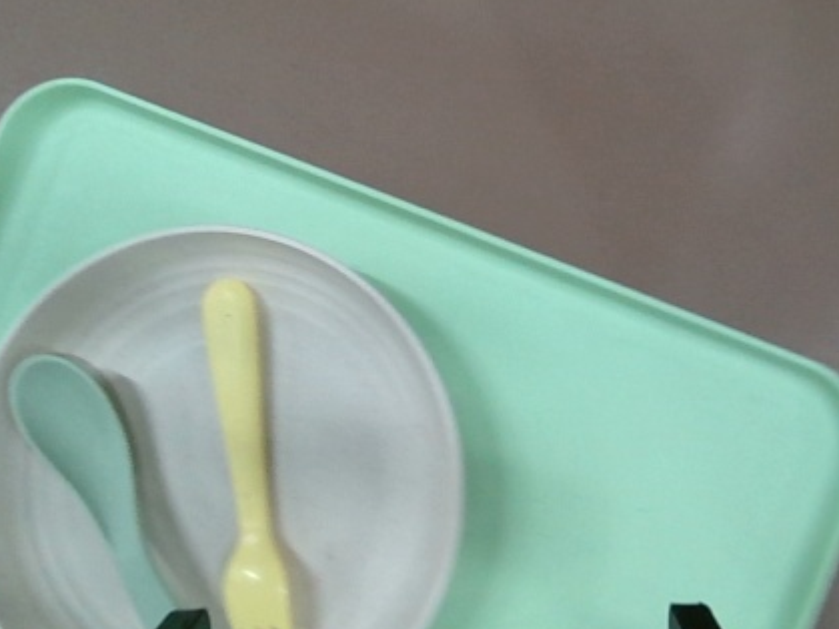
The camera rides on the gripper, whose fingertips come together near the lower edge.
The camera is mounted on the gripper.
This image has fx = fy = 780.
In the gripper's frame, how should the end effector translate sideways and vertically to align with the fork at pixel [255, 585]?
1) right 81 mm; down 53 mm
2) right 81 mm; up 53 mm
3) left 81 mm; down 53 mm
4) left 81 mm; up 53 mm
3

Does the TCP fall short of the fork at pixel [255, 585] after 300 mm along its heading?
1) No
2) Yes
1

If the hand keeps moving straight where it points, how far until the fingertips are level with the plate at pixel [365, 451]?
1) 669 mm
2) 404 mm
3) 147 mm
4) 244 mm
3

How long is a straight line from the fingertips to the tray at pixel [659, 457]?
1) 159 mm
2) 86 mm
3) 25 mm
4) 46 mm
1

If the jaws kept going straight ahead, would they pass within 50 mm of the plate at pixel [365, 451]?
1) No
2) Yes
2

